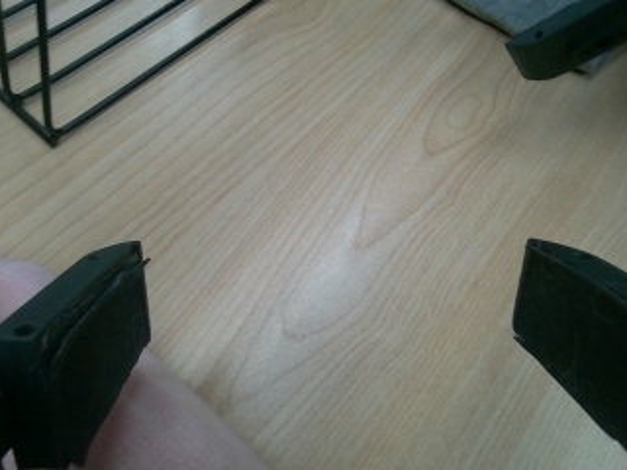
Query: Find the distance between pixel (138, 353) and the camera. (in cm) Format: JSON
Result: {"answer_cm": 9.3}
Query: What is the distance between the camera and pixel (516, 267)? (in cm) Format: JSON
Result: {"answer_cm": 16.1}
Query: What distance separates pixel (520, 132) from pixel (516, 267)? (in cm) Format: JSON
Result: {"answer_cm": 6.8}
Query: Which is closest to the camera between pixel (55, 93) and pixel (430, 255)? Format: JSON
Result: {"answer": "pixel (430, 255)"}
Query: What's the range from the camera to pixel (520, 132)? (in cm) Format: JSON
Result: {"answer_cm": 19.4}
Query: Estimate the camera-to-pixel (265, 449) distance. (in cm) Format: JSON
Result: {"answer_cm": 12.6}
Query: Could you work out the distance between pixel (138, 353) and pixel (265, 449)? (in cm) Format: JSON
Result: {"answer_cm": 5.6}
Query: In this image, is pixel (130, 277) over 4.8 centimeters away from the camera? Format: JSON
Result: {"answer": true}
